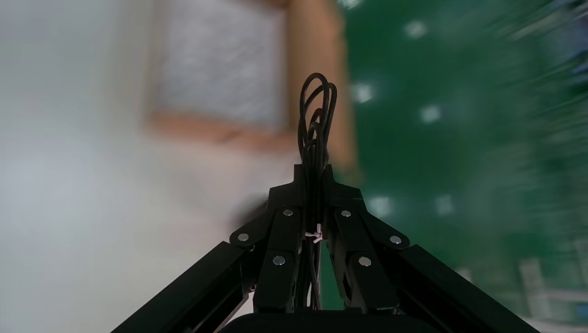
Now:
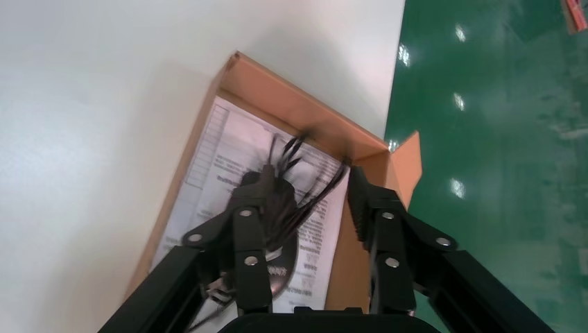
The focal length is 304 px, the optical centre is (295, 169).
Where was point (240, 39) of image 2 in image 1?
out of view
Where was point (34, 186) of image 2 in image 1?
[75, 21]
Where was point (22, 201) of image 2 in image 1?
[71, 29]
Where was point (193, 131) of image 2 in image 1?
out of view
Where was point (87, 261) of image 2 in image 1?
[119, 62]
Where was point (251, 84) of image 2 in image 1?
out of view
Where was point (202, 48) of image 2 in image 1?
out of view
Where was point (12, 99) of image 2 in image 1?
out of view
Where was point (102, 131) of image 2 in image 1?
out of view
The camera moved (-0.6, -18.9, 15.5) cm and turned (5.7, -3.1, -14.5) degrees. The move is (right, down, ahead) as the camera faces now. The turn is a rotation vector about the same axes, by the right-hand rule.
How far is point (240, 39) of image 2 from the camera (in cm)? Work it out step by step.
Match in image 1: out of view, so can't triangulate
Depth by eye ≈ 29.0 cm
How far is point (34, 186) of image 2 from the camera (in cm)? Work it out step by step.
Match in image 1: (75, 21)
Lens distortion: small
With the camera's turn undone = (75, 21) rotated by (-5.7, 3.1, 14.5) degrees = (145, 17)
Parallax in y = 17 − 186 = -169 px
Pixels from centre = 17 − 169 = -152 px
Depth = (focal length × move down − pixels from centre × move ahead) ÷ parallax = (304 × (-18.9) − (-152) × 15.5) ÷ (-169) = (-5745.6 − (-2356)) ÷ (-169) = -3389.6 ÷ (-169) = 20.1 cm
